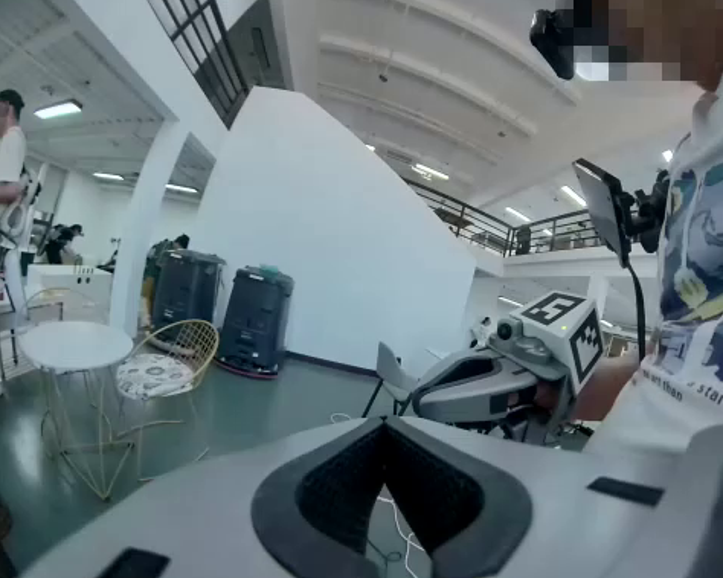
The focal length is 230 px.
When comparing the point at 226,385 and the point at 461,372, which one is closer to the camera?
the point at 461,372

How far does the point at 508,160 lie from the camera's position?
5354 millimetres

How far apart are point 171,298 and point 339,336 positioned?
6.721 feet

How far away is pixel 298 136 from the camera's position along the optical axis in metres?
2.92

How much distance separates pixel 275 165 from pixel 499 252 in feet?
17.14

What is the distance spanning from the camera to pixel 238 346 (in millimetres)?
2129

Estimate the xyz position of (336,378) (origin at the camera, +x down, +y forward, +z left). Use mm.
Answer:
(1114, 2716, 322)

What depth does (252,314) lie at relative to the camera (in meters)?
2.15

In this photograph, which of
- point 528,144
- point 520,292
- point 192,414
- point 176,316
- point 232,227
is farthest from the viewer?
point 520,292

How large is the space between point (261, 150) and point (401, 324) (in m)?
3.16

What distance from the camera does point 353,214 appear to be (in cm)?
306.2

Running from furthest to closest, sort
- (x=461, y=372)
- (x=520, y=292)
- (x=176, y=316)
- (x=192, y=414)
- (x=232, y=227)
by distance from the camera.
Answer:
(x=520, y=292) > (x=232, y=227) > (x=176, y=316) > (x=192, y=414) > (x=461, y=372)

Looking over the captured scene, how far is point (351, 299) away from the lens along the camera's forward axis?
10.147 feet

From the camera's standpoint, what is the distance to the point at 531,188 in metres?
4.99

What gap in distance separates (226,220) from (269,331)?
1737mm

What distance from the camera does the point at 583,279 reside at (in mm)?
2959

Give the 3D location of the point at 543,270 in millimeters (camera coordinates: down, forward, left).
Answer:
(-412, 3718, -3534)

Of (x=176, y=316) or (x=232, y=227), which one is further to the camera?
(x=232, y=227)

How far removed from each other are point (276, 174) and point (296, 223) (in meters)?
0.75

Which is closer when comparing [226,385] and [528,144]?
[226,385]

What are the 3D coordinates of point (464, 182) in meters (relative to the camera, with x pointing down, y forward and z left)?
(-3.689, 7.030, -3.431)

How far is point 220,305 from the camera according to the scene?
2610 millimetres

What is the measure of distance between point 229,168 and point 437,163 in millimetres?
6123
